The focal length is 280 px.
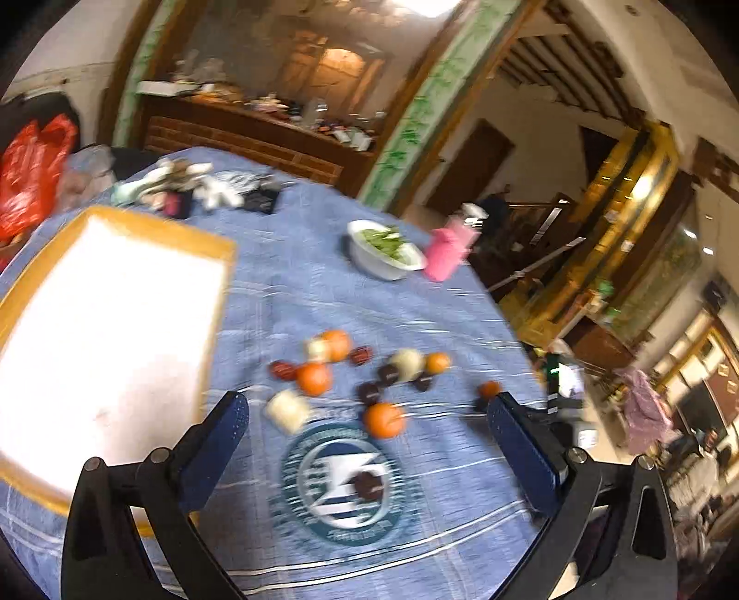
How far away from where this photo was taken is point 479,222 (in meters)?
0.536

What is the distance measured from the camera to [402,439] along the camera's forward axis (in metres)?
0.265

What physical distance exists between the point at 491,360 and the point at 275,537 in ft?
1.429

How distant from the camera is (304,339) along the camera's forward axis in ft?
1.001

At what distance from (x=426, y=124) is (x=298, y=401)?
1.440 metres

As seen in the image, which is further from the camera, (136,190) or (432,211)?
(432,211)

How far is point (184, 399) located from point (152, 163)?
46.08 inches

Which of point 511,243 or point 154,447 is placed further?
point 511,243

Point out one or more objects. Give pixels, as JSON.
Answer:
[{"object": "gold-rimmed tray", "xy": [217, 296]}]

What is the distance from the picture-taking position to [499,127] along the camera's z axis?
334.3 centimetres

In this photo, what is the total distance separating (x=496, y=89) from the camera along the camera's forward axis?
113.32 inches

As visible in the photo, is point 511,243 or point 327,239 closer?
point 327,239

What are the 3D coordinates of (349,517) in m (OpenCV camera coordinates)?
(-0.014, 0.165, 0.182)

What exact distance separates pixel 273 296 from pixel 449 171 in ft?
15.261

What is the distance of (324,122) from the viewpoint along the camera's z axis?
108.8 centimetres

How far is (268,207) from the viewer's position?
0.466 metres

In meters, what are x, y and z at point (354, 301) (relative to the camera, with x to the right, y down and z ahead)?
(-0.018, -0.013, 0.402)

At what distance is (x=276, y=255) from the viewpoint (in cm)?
39.3
